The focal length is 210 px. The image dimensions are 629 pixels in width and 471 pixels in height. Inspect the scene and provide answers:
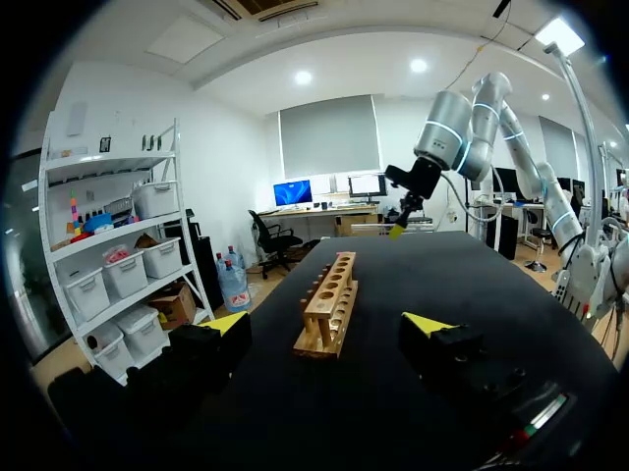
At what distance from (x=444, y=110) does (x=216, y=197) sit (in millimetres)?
2454

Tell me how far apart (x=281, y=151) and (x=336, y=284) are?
3190 mm

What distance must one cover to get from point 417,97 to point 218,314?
366.0 cm

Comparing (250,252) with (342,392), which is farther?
(250,252)

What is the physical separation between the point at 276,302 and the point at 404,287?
294 millimetres

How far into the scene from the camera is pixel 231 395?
0.190m

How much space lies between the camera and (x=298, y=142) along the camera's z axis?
2923 millimetres

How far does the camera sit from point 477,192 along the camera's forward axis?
7.413ft

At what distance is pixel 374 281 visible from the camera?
50.3 centimetres

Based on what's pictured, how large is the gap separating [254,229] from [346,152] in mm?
1755

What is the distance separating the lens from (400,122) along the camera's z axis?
7.998ft

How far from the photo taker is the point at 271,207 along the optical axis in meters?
3.390

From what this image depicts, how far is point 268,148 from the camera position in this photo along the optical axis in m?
3.098

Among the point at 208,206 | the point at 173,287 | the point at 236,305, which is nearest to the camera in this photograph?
the point at 173,287

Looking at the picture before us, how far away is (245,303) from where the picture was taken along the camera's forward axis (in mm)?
1774

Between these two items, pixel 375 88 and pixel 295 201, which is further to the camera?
pixel 295 201

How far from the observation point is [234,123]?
2327 millimetres

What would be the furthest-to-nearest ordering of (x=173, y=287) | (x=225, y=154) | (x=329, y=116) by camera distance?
1. (x=329, y=116)
2. (x=225, y=154)
3. (x=173, y=287)

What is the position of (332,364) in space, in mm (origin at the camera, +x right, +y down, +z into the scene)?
(12, 175, 252)

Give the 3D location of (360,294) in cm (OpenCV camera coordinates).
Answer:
(8.0, 12.3, 44.6)

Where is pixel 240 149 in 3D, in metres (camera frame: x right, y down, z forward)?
(-1.175, -1.264, 2.534)

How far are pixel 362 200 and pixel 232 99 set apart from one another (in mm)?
2340
